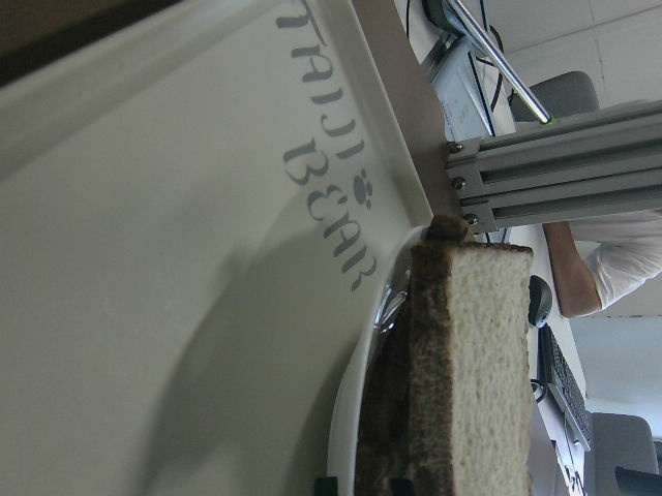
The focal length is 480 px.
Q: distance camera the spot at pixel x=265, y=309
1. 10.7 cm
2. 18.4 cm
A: 2. 18.4 cm
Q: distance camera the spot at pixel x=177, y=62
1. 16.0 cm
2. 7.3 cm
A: 1. 16.0 cm
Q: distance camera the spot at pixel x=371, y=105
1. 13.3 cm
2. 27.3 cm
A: 2. 27.3 cm
